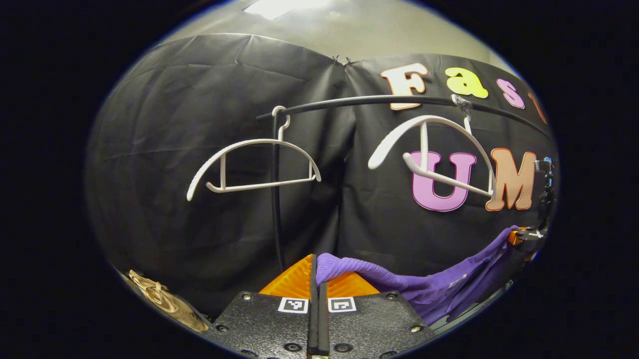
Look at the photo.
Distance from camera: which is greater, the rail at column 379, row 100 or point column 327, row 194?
point column 327, row 194
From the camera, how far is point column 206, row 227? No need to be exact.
42 cm
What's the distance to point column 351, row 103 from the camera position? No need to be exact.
25 cm
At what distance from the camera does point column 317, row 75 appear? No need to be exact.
77 cm
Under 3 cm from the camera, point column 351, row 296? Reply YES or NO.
NO
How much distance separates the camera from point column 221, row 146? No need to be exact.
43 cm
